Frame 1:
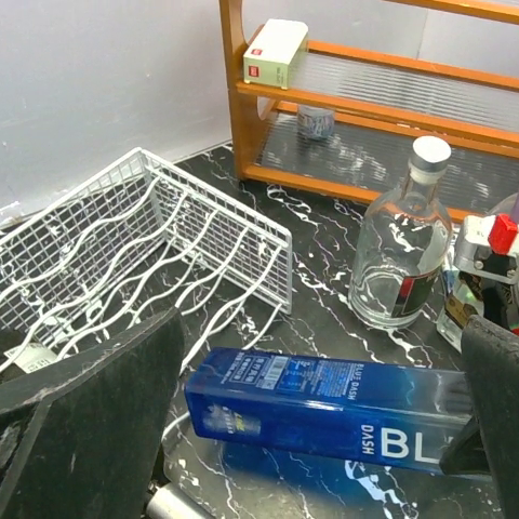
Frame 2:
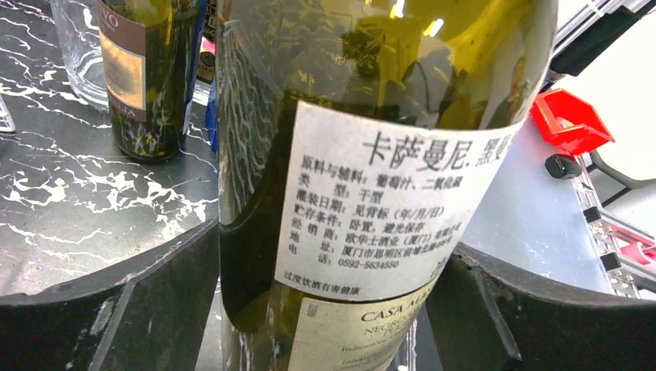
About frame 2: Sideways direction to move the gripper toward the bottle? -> Left
